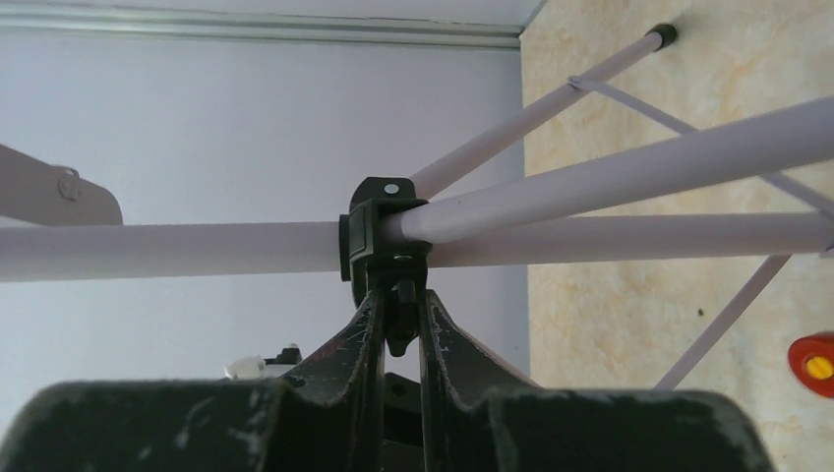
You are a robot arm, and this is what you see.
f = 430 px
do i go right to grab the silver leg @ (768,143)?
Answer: Yes
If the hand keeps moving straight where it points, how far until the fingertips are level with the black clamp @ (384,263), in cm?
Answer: Still 0.7cm.
